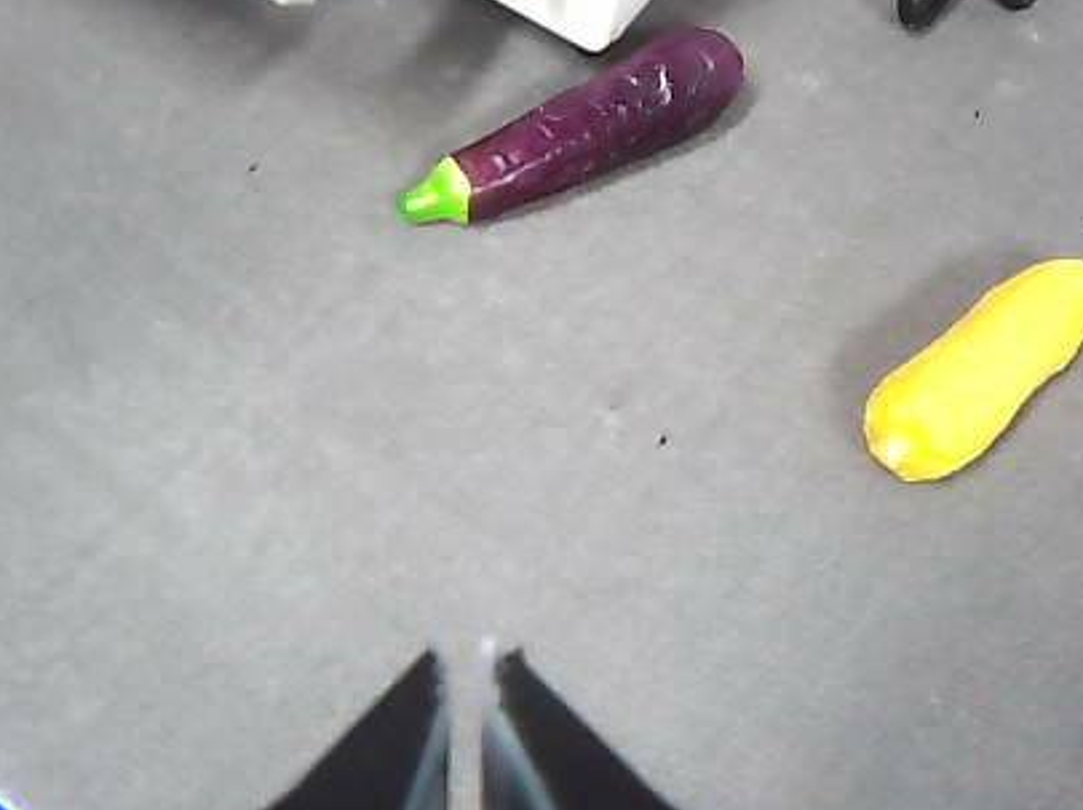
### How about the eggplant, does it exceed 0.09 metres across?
Nope

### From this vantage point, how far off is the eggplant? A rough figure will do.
0.52 metres

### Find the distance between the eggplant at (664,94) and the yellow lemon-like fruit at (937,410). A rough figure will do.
0.18 metres

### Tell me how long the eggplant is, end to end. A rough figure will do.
0.15 metres

